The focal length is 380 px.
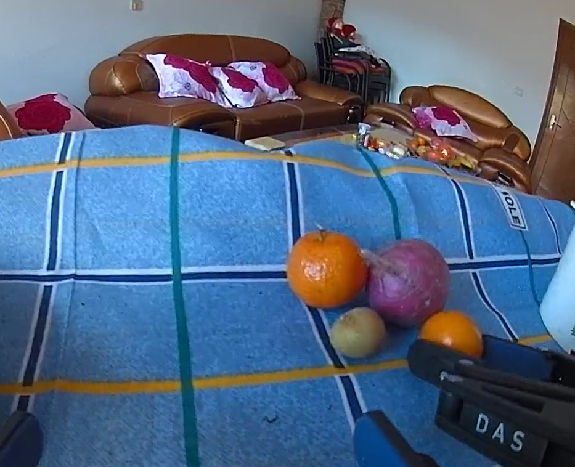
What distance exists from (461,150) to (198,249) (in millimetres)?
3001

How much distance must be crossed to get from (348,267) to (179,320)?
0.096 meters

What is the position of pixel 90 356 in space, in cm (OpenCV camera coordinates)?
(-9.3, 5.7, 15.5)

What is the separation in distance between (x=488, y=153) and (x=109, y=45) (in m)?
2.981

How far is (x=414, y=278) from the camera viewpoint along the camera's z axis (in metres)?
0.200

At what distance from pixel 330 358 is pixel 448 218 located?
17.4 centimetres

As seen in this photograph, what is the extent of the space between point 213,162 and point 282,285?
0.091 meters

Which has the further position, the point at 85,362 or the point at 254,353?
the point at 254,353

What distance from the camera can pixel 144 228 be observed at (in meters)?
0.220

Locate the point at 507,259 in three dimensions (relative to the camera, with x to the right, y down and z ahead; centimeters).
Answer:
(20.0, 1.2, 29.9)

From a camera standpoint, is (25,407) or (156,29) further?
(156,29)

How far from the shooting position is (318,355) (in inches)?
7.43

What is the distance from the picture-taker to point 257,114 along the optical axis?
2291 mm

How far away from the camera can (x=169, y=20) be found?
2.465 m

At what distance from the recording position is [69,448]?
0.369 ft

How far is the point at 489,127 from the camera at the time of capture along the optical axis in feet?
10.012

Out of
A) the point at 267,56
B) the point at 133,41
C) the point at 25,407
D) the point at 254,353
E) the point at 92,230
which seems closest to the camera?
the point at 25,407

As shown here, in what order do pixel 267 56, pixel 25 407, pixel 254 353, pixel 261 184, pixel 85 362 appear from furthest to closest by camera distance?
pixel 267 56, pixel 261 184, pixel 254 353, pixel 85 362, pixel 25 407

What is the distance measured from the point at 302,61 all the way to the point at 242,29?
963 mm

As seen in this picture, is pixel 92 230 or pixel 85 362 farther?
pixel 92 230

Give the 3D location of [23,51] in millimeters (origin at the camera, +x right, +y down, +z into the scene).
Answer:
(-1462, -1216, 1692)

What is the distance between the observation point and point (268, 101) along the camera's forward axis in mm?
2583

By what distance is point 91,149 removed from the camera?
0.751 ft
